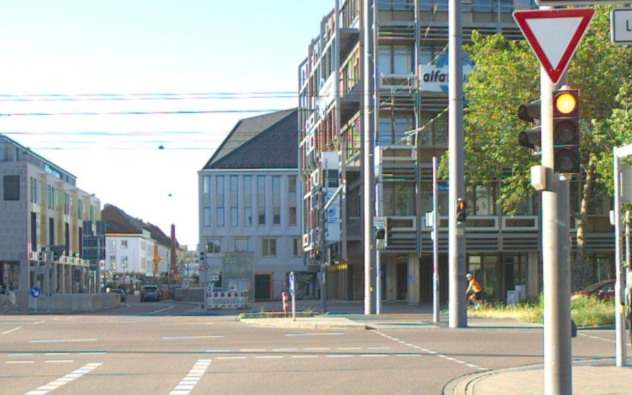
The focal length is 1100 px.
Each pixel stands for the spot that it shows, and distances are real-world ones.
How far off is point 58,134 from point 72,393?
20.7 m

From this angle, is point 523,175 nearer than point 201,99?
No

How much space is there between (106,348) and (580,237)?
44.2m

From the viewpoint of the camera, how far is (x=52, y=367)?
729 inches

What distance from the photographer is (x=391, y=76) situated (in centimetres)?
6610

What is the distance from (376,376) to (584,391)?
352cm

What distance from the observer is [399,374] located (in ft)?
55.2

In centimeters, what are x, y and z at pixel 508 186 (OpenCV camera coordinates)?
(1088, -59, 6251)

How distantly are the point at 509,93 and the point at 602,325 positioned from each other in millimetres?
39288

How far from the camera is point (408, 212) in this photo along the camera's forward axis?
6727cm

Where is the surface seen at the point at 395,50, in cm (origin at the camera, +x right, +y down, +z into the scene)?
(483, -847, 6788)

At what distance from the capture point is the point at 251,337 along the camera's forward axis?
25.5 m

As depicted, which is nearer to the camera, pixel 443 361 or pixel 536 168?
pixel 443 361

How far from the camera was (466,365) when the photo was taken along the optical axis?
61.8ft

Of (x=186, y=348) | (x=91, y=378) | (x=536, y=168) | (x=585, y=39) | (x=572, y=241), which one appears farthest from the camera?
(x=572, y=241)

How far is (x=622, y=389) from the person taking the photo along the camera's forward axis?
14.2 m

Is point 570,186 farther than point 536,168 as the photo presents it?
Yes

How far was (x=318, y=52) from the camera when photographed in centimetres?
7782

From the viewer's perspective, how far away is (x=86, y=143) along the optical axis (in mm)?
36737

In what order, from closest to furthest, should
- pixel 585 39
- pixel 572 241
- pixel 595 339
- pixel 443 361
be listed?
pixel 585 39 → pixel 443 361 → pixel 595 339 → pixel 572 241

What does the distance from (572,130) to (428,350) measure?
36.6 meters

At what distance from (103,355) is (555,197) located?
2231 inches

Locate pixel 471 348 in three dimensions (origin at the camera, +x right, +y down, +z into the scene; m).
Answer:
(3.23, 2.97, 22.67)
